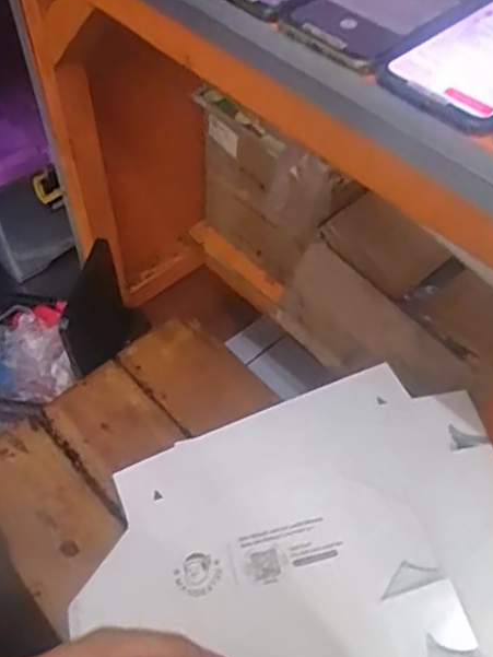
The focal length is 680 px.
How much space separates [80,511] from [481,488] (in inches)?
14.08

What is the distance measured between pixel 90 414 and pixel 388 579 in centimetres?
32.6

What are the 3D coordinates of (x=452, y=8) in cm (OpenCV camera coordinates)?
(13.7, -21.4, 43.9)

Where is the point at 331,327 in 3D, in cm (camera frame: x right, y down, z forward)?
(10.5, -0.2, 84.5)

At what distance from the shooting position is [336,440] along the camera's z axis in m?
0.611

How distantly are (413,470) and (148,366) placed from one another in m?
0.294

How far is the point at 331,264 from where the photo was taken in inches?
32.10

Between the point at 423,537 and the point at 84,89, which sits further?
the point at 84,89

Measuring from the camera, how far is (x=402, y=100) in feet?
1.273

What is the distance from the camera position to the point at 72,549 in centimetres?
61.8

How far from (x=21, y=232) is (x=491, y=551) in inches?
35.69

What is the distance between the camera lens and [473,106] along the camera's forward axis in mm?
377

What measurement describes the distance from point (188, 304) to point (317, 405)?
0.470m

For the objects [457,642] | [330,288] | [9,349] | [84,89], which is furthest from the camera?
[9,349]

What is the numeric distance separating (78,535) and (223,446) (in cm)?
15.1

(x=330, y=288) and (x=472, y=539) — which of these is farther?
(x=330, y=288)

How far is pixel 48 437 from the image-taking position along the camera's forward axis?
68.6 centimetres

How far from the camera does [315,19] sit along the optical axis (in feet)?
1.395

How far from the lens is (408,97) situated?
38.7cm

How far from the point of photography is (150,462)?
0.624m

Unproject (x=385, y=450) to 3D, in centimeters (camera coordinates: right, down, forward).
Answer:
(12.3, 10.8, 61.4)

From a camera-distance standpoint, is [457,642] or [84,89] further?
[84,89]

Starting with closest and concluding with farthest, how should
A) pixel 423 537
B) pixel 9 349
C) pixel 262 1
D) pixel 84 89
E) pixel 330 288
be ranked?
pixel 262 1 < pixel 423 537 < pixel 84 89 < pixel 330 288 < pixel 9 349
